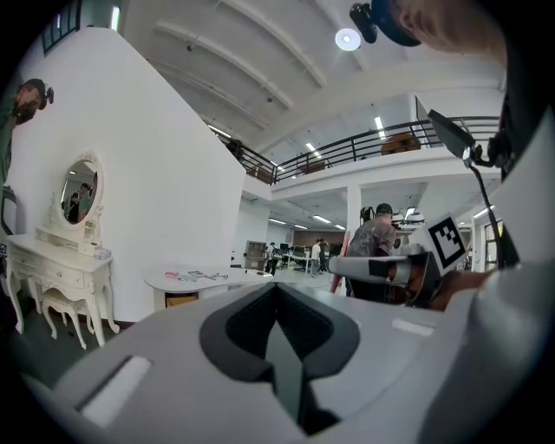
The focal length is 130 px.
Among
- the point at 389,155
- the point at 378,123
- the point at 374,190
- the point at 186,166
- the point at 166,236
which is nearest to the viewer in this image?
the point at 166,236

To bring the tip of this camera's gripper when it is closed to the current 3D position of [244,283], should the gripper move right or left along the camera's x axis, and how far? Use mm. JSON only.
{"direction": "left", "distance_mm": 271}

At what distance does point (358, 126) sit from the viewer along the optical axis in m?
4.214

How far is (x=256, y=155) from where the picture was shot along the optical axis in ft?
12.240

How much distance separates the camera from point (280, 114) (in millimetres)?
4486

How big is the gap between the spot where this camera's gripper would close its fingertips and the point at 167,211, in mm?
1421

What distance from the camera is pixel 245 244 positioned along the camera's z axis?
454.1 cm

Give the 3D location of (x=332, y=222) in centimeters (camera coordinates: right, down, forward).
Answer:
(237.1, 1.7, 518.0)

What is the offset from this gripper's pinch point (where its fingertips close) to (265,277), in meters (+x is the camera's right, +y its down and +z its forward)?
(-0.105, 0.512, 1.150)

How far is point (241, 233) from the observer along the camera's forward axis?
4.438 meters

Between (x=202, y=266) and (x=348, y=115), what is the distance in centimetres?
648.3

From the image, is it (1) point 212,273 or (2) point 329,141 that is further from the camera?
(2) point 329,141

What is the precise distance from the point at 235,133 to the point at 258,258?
589.9cm

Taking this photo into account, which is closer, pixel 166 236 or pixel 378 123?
pixel 166 236

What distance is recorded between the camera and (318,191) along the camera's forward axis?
9.263 ft

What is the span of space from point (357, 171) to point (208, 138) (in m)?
2.530

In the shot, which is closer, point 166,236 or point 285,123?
point 166,236

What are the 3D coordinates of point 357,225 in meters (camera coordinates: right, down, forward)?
(1.460, 0.069, 2.103)

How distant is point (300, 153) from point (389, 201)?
512.9cm

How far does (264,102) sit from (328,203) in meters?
4.523

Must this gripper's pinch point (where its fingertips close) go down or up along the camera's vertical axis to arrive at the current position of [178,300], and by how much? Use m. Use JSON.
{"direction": "down", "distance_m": 0.503}

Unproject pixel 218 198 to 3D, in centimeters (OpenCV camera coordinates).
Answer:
(-65.5, -27.8, 143.8)

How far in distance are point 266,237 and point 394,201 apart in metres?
4.670

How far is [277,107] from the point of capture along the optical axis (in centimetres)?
414.3

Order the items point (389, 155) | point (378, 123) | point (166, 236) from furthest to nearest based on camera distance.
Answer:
point (378, 123) → point (389, 155) → point (166, 236)

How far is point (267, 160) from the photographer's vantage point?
12.954 ft

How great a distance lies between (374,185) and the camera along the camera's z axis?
2.028 m
